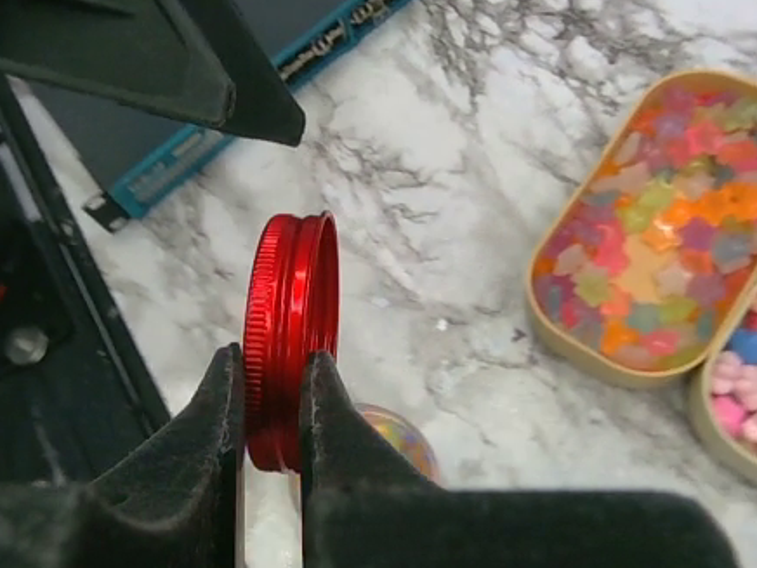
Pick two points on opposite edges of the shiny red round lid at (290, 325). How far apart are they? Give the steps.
Actual size: about 5.6 cm
Endpoints: (290, 216), (290, 469)
Size in pixels = 469 - 216 = 253 px
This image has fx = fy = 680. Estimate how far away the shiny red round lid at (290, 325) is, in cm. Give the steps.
Distance = focal length * actual size / size in pixels = 680 * 5.6 / 253 = 15.1 cm
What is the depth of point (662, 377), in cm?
34.1
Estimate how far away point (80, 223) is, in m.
0.519
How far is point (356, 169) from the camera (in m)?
0.478
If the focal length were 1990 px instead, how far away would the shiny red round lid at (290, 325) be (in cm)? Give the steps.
Distance = focal length * actual size / size in pixels = 1990 * 5.6 / 253 = 44.0 cm
